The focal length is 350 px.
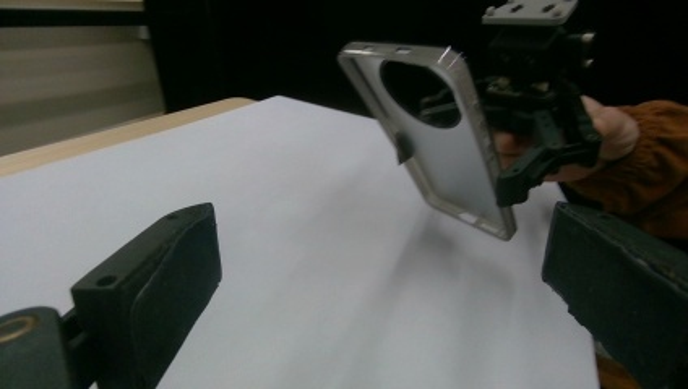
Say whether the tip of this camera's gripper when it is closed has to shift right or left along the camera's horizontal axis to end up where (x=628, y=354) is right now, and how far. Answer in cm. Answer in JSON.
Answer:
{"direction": "right", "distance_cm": 4.4}

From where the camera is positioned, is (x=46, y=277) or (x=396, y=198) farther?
(x=396, y=198)

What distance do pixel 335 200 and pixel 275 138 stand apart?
170mm

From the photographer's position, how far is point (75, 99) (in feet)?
4.528

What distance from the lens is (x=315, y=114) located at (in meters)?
0.588

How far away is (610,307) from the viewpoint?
7.0cm

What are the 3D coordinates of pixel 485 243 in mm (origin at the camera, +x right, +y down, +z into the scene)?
(128, 45, 318)

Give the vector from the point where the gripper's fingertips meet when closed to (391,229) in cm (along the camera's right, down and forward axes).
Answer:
(3.4, 2.4, 21.0)

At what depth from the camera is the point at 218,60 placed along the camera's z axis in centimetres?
144.2

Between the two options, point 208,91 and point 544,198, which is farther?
point 208,91

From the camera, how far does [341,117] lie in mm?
585

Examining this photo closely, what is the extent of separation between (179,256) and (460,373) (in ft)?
0.614

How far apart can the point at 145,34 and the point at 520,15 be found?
1779mm

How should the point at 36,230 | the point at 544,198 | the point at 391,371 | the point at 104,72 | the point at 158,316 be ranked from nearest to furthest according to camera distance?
the point at 158,316, the point at 391,371, the point at 36,230, the point at 544,198, the point at 104,72

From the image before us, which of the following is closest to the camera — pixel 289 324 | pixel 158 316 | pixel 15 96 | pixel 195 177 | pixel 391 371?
pixel 158 316

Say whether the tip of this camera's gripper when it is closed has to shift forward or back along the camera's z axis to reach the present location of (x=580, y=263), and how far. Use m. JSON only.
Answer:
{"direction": "back", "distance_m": 0.036}

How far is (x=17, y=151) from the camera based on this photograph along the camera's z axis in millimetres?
1254

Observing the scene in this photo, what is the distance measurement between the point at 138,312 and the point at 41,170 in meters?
0.394

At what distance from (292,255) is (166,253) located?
0.211m

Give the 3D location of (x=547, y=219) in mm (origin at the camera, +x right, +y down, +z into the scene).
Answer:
(213, 26, 368)

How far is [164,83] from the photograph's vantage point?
4.218ft

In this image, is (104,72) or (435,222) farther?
(104,72)

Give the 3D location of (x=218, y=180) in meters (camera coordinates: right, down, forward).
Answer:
(-0.132, -0.015, 0.369)

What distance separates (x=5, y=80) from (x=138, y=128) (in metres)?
1.116

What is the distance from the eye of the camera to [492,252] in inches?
12.19

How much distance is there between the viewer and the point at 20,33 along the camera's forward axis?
1.185m

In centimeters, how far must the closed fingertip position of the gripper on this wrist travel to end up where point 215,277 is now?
5.1
